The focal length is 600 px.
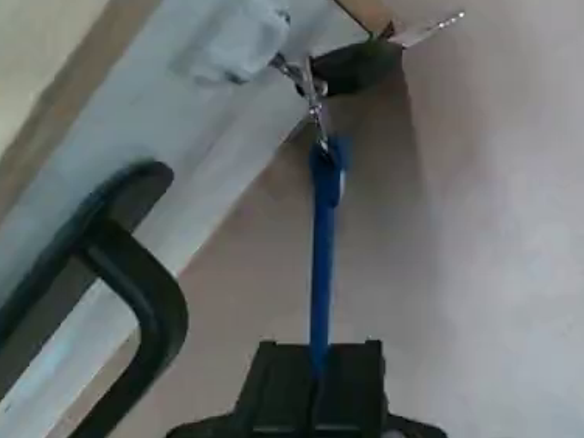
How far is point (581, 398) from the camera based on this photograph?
281 millimetres

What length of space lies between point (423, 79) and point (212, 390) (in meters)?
0.194

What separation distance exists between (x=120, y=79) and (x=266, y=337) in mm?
228

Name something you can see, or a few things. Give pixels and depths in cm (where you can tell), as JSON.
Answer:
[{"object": "flat blue strap", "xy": [323, 258]}, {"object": "dark-headed metal key", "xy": [362, 66]}, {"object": "white hook", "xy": [246, 36], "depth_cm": 12.4}]

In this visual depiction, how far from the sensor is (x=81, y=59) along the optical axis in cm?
8.9

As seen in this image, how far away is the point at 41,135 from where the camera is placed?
9.6 centimetres

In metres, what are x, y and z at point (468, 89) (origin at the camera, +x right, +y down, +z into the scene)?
(0.081, -0.060, 0.268)

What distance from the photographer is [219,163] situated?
0.204m

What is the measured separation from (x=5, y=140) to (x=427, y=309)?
0.235 m

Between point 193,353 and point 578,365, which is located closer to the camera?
point 578,365

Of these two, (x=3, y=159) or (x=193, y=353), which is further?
(x=193, y=353)

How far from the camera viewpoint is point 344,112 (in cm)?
28.4

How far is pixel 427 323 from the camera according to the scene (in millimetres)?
293

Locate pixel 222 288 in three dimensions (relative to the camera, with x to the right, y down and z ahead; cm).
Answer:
(-3.5, 3.5, 31.6)

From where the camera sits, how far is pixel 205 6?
4.23 inches

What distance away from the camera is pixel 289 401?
0.122 m

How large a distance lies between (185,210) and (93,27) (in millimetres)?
131

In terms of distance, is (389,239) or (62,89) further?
(389,239)
